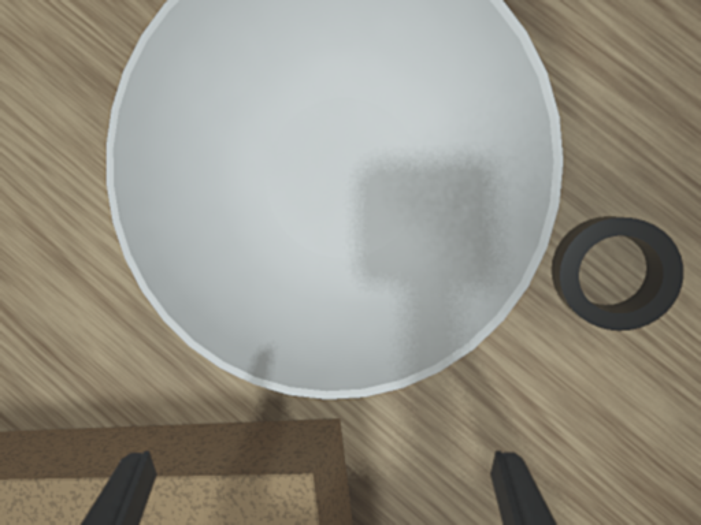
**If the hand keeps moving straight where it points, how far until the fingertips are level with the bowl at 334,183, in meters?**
0.17 m or so.

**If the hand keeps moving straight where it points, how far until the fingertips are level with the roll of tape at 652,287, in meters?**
0.12 m or so.

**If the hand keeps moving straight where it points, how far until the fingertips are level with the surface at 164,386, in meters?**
0.14 m or so.

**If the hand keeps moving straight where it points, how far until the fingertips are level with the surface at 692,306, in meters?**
0.12 m or so.

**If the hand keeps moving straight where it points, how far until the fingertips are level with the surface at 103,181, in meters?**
0.19 m or so.

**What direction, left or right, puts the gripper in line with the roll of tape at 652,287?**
For the roll of tape at 652,287, it's right.

